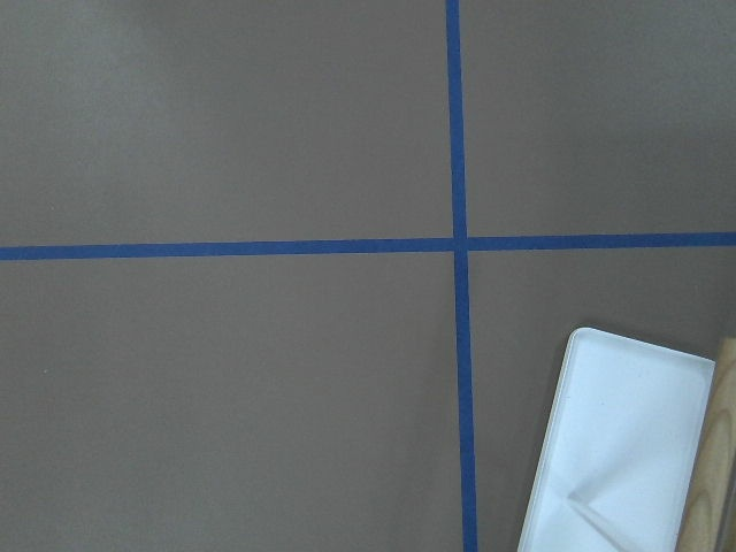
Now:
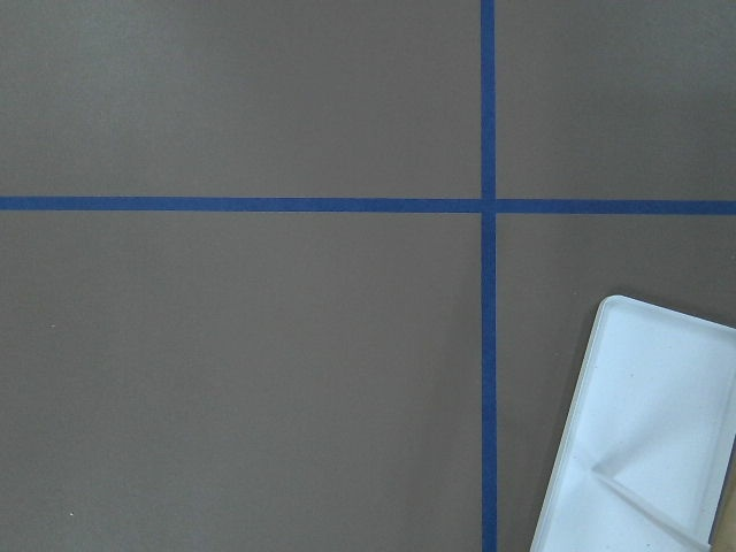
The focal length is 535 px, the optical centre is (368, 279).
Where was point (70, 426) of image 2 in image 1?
[63, 467]
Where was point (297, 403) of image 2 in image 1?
[281, 439]
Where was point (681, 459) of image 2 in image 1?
[653, 485]
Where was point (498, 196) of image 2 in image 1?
[469, 234]
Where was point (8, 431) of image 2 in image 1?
[3, 475]
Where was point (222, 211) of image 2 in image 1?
[206, 255]
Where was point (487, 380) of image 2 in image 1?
[464, 412]
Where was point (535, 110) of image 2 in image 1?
[502, 152]
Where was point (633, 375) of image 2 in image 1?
[604, 404]
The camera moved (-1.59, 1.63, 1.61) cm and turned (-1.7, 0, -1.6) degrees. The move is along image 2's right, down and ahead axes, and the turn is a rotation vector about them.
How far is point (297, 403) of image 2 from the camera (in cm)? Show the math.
Match in image 1: (281, 439)
Lens distortion: small
Corrected for the turn = (281, 439) rotated by (1.7, 0, 1.6) degrees = (278, 419)
Disparity in x = 278 - 297 = -19 px
Pixels from centre = 278 - 368 = -90 px
Depth = (focal length * move right - pixels from centre * move ahead) / disparity = (535 * (-1.59) - (-90) * 1.61) / (-19) = (-850.65 - (-144.9)) / (-19) = -705.75 / (-19) = 37.1 cm
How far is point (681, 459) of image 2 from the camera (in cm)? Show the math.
Match in image 1: (653, 485)
Lens distortion: small
Corrected for the turn = (653, 485) rotated by (1.7, 0, 1.6) degrees = (644, 475)
Disparity in x = 644 - 681 = -37 px
Pixels from centre = 644 - 368 = 276 px
Depth = (focal length * move right - pixels from centre * move ahead) / disparity = (535 * (-1.59) - 276 * 1.61) / (-37) = (-850.65 - 444.36) / (-37) = -1295.01 / (-37) = 35.0 cm
